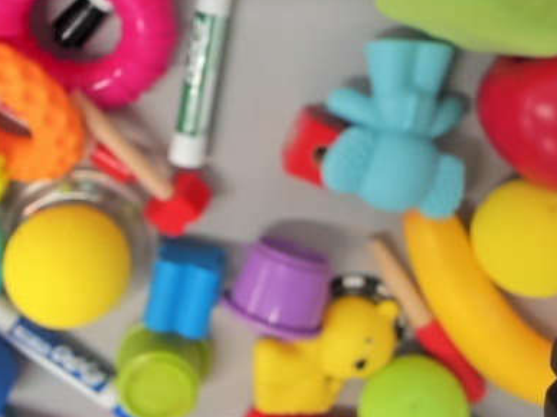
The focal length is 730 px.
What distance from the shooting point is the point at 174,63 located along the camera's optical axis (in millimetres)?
380

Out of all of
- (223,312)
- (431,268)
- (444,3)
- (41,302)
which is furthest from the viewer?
(223,312)

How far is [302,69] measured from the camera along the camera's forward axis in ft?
1.26

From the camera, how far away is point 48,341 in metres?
0.42

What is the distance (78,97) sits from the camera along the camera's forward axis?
1.162 ft

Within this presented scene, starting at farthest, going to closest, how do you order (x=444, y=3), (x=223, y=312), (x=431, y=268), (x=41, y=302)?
(x=223, y=312) → (x=431, y=268) → (x=41, y=302) → (x=444, y=3)

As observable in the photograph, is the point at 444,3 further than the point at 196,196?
No

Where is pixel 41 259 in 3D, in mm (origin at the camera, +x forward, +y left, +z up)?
(356, 115, -25)

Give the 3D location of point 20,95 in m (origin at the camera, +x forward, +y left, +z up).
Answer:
(0.327, 0.117, 0.051)

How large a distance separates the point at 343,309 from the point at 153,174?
0.419 feet

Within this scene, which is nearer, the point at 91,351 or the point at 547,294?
the point at 547,294

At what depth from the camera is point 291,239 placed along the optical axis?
0.42 meters

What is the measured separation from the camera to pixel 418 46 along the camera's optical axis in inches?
13.97

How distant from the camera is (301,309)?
38.6 cm

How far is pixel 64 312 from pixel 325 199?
15.2cm

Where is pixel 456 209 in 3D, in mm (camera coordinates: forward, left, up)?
(410, -100, 0)

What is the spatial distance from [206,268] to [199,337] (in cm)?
4.0

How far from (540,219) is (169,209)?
0.19m

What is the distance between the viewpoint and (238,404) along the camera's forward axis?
45.7 centimetres

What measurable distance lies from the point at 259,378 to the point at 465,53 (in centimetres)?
20.9

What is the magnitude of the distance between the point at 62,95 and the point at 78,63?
0.124ft

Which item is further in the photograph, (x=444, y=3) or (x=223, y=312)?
(x=223, y=312)

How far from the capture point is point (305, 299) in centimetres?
38.5
